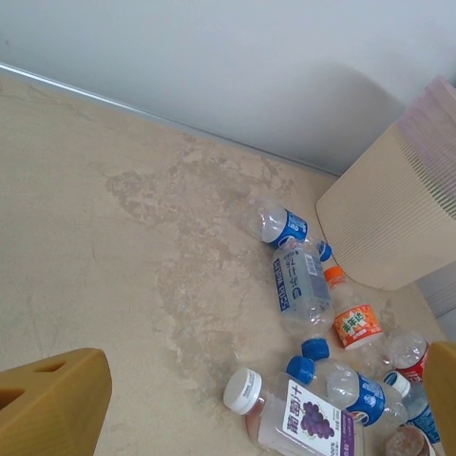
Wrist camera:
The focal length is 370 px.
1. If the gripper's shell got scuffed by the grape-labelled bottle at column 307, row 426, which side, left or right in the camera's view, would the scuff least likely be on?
Left.
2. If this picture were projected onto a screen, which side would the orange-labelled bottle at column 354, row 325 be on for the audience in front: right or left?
Right.
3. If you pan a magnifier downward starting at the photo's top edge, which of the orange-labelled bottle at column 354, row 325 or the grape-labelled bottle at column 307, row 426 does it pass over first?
The orange-labelled bottle.
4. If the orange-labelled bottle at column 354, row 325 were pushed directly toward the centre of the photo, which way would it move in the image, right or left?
Left.
